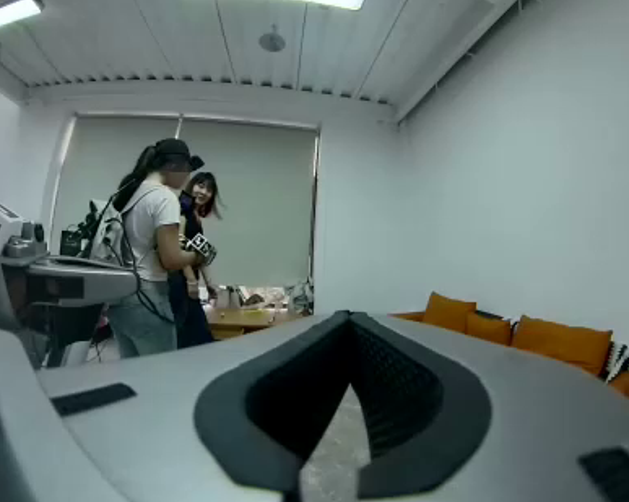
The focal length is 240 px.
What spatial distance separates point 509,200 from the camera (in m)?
1.285

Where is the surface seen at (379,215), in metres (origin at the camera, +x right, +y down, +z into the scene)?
(0.761, -0.408, 2.784)

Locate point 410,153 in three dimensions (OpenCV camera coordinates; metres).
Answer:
(1.159, -1.161, 2.642)

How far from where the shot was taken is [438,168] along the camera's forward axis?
2.105 meters

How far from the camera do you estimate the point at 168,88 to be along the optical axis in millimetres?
2423

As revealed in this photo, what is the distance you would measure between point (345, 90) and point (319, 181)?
116.5 cm

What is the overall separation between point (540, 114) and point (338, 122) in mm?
2198

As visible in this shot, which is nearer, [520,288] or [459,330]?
[520,288]

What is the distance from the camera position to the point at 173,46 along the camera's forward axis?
5.851 feet

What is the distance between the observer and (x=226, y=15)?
1.426m

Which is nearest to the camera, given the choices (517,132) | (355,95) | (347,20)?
(517,132)

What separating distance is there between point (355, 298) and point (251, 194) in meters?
1.712

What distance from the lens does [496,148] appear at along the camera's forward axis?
1338 mm

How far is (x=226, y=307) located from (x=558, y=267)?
2815 mm

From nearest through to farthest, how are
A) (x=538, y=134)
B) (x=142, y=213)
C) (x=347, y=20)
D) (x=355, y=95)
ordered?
(x=142, y=213)
(x=538, y=134)
(x=347, y=20)
(x=355, y=95)

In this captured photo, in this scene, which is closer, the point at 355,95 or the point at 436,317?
the point at 436,317

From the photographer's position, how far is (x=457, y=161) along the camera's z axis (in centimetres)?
180.4

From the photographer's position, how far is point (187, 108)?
2.525 metres

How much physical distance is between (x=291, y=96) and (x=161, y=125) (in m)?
1.718

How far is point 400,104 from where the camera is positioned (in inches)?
100.69

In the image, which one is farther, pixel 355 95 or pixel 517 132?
pixel 355 95

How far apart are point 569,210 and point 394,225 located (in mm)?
1980

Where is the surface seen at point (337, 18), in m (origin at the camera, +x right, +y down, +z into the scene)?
(0.124, -1.848, 1.410)
